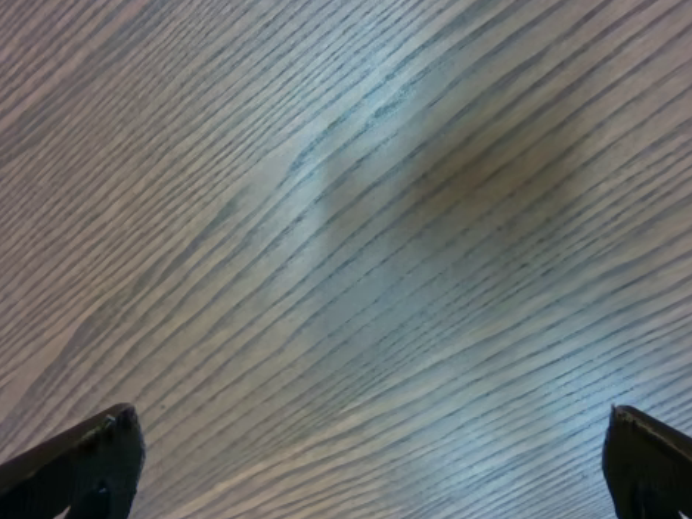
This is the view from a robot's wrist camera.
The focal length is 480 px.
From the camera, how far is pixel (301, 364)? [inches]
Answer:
about 9.8 inches
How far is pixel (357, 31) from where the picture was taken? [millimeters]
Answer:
about 200 millimeters
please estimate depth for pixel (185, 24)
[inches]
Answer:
about 8.3 inches
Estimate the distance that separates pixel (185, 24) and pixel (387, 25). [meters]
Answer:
about 0.089 meters
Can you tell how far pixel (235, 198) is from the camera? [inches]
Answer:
about 9.1 inches
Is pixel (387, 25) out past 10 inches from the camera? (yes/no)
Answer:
no
